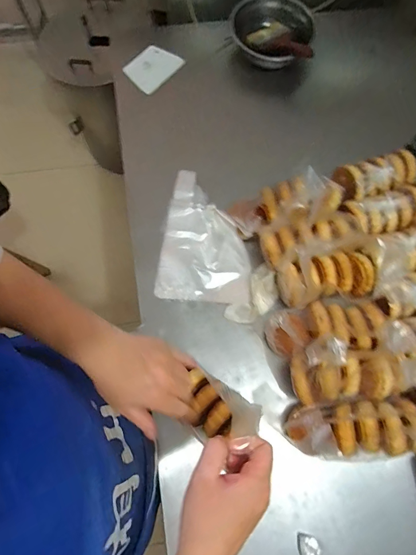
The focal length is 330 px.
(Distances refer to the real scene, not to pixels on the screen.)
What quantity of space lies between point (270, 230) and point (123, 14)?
1046 millimetres

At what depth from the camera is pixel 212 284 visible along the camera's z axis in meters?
0.643

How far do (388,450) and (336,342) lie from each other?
0.741 ft

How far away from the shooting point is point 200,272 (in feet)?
2.095

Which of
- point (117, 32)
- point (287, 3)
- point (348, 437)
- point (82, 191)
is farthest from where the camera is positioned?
point (82, 191)

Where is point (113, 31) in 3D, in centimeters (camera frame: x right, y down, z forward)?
(-32.6, -84.6, 113.8)

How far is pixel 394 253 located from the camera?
612 millimetres

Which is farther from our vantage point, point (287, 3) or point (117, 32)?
point (117, 32)

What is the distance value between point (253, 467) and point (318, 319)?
0.305 m

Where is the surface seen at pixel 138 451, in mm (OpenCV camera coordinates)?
(-88, 222, 423)

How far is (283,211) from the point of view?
54.0cm

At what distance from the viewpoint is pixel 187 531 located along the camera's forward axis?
0.937ft

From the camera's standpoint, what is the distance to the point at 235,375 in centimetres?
60.0

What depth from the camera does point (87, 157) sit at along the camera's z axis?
165.7cm

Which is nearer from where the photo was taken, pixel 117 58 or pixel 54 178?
pixel 117 58

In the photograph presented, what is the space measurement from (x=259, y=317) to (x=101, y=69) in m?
1.124

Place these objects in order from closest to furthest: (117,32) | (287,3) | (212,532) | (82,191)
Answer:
(212,532) < (287,3) < (117,32) < (82,191)

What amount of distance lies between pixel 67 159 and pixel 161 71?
3.487ft

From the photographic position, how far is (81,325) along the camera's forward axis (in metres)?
0.357

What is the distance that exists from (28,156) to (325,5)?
4.737 ft

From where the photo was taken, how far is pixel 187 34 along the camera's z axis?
86.0cm

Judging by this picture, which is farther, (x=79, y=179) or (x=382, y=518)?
(x=79, y=179)

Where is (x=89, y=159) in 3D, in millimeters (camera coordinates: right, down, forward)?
(-588, -585, 1644)
